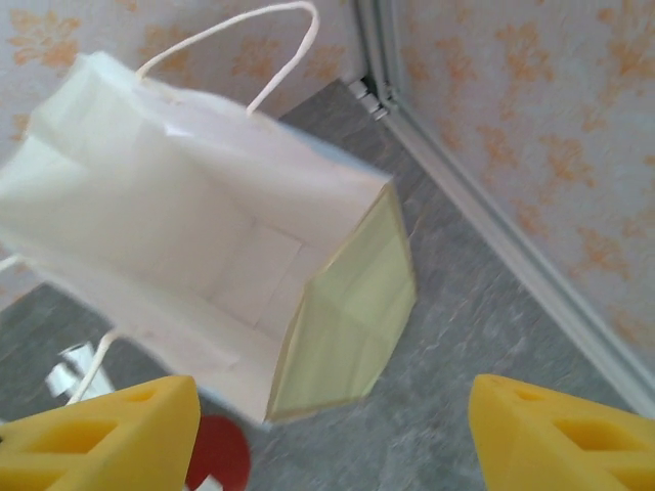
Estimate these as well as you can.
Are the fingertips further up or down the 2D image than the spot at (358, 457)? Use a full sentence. The fingertips are further up in the 2D image.
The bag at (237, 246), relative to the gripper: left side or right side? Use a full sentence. Horizontally, the bag is offset from the gripper to the left.
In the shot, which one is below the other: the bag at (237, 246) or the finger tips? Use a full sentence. In the shot, the finger tips are below the bag at (237, 246).
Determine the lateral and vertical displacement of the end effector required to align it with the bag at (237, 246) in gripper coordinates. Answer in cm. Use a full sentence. The sideways and vertical offset from the gripper's axis to the bag at (237, 246) is 11.1 centimeters left and 13.9 centimeters down.
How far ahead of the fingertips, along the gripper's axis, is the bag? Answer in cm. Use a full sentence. For the fingertips to be even with the bag, the arm must advance 35.5 centimeters.
